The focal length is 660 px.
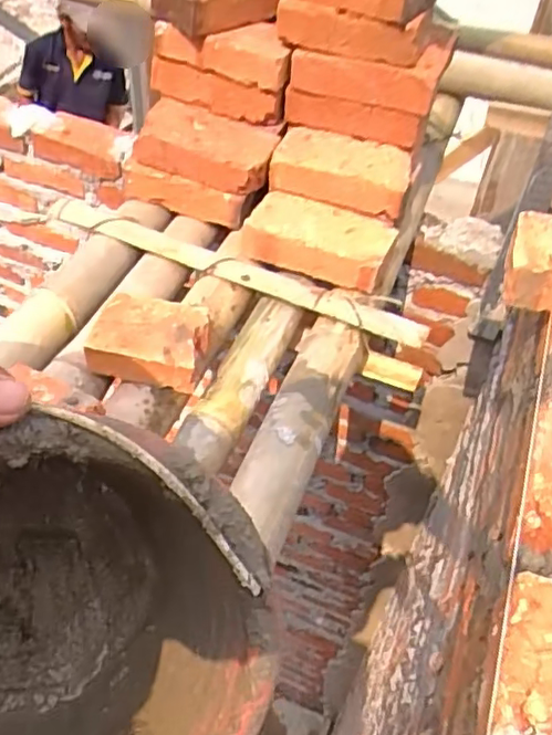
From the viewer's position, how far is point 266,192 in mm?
775

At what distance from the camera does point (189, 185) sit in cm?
77.9

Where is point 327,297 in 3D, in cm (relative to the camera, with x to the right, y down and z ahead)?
(5.6, -7.5, 71.1)

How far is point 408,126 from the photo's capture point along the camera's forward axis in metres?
0.755

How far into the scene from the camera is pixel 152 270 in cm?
73.5

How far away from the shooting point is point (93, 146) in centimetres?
101.4

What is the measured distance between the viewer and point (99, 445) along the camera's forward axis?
298mm

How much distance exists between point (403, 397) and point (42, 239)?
2.309 feet

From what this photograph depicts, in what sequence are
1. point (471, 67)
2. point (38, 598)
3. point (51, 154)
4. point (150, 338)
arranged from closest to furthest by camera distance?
1. point (38, 598)
2. point (150, 338)
3. point (471, 67)
4. point (51, 154)

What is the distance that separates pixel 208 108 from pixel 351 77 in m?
0.181

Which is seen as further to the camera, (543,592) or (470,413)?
(470,413)

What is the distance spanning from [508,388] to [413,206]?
31.9 centimetres

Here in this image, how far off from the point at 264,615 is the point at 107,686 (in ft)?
0.490

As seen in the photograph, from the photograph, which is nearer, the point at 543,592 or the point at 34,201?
the point at 543,592

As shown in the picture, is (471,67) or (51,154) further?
(51,154)

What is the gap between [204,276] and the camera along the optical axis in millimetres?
728

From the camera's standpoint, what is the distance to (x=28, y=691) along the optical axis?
416 mm

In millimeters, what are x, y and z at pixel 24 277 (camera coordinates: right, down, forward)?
(-498, -178, 1296)

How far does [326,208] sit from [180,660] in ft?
1.718

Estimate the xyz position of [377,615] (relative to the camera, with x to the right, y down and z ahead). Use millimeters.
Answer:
(254, 619, 1651)

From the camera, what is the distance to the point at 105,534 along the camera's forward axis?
0.451 metres

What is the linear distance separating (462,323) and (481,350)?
52 millimetres

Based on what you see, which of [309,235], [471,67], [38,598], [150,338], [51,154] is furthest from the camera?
[51,154]
